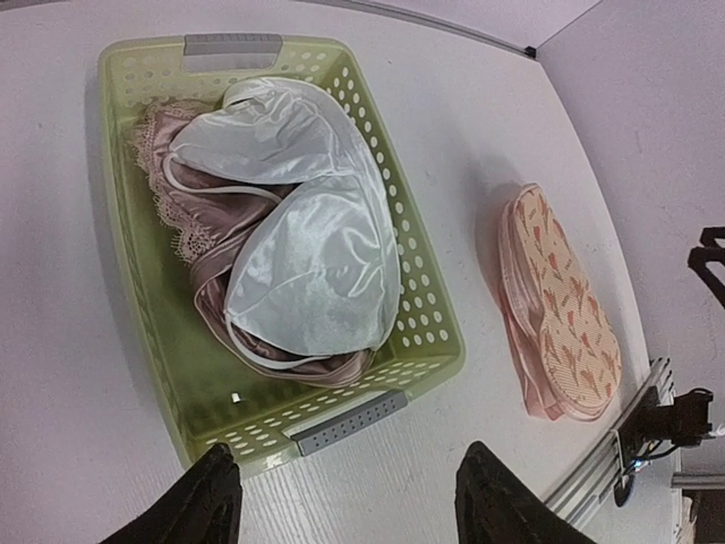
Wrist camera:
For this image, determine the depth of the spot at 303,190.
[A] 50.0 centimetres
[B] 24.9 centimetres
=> B
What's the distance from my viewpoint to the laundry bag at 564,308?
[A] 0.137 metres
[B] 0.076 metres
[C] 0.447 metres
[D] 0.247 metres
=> C
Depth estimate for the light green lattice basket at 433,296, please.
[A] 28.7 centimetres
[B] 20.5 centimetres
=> A
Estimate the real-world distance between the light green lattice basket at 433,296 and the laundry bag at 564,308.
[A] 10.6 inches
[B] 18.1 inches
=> A
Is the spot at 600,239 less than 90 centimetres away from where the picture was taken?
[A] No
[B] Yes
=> B
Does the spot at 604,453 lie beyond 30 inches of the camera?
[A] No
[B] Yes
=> A
